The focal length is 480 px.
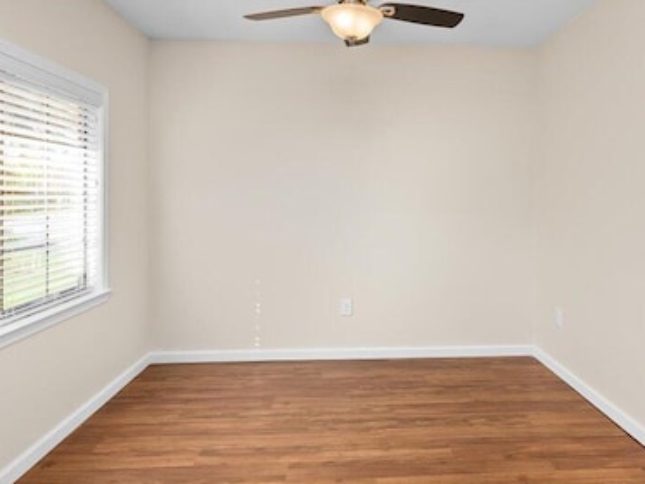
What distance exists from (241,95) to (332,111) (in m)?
0.73

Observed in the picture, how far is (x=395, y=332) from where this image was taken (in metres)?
3.96

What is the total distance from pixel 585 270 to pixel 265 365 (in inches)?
97.1

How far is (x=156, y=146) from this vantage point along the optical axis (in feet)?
13.0

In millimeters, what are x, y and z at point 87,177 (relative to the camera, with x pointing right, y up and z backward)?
(-1428, 414, -3219)

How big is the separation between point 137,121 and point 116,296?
1.28m

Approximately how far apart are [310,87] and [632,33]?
230 cm

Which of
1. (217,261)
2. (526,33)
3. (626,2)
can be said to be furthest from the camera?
(217,261)

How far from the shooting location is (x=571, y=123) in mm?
3151

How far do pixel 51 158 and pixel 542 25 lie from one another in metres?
3.23

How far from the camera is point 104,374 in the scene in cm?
337

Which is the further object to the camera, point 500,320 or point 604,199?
point 500,320

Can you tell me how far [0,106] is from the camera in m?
2.41

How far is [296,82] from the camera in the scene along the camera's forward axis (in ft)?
12.6

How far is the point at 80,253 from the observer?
3174mm

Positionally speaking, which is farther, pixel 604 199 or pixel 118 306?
pixel 118 306

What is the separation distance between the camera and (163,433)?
2882 mm

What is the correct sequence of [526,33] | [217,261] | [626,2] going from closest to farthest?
[626,2] < [526,33] < [217,261]

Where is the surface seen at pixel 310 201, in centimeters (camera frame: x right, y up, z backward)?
(-7, 33, -393)

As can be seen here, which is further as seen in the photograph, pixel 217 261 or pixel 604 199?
pixel 217 261

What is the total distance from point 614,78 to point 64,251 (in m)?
3.34

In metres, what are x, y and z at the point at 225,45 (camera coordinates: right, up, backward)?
(-0.73, 1.55, -3.86)

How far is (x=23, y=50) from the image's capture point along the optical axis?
246cm
